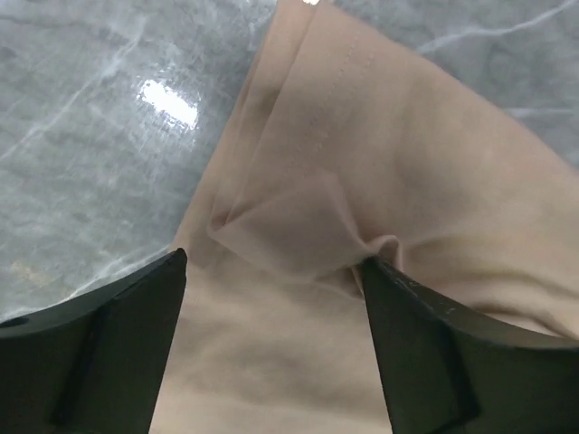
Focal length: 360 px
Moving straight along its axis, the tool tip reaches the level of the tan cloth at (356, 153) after three centimetres.
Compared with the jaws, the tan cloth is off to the right.
